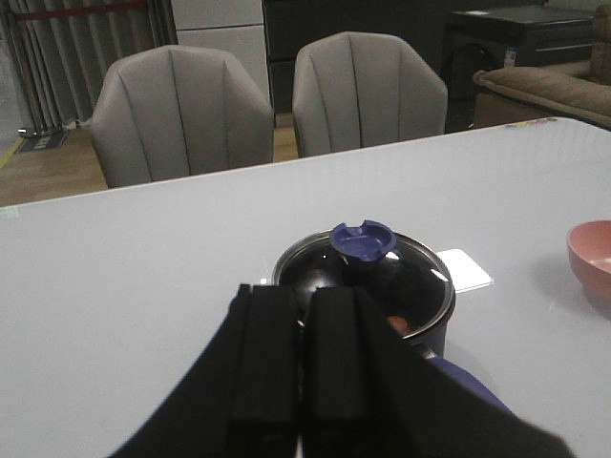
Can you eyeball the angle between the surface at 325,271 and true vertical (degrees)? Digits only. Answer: 68
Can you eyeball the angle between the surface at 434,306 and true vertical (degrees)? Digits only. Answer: 76
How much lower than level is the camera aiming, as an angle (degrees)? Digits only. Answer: 30
